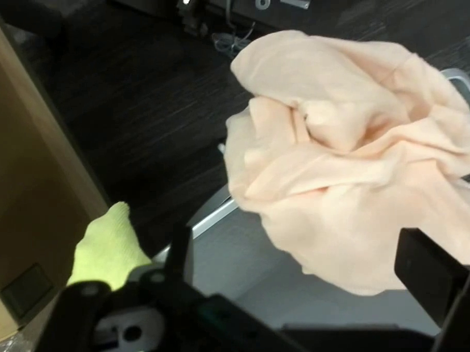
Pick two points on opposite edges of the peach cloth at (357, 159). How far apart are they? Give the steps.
Actual span ~ 17.0 cm
Edges: (326, 37), (390, 289)
Span in the image = sqrt((390 - 326)**2 + (289 - 37)**2) = 260 px
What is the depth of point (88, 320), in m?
0.094
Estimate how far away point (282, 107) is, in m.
0.240
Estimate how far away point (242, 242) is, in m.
0.284
